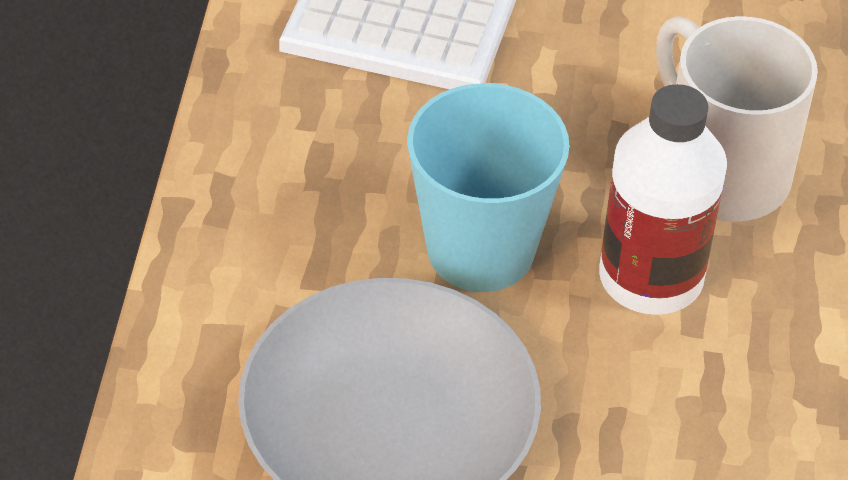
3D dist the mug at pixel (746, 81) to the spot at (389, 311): 0.264 m
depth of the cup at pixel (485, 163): 1.237 m
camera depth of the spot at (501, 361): 1.171 m
